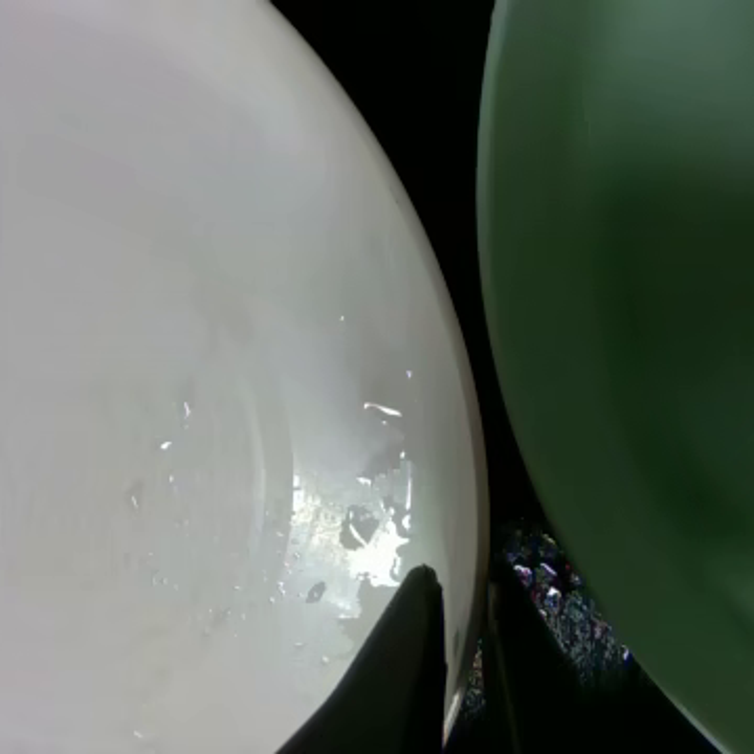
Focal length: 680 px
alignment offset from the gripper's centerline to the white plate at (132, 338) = left 5.1 cm and up 3.1 cm
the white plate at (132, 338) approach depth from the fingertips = 2.9 cm
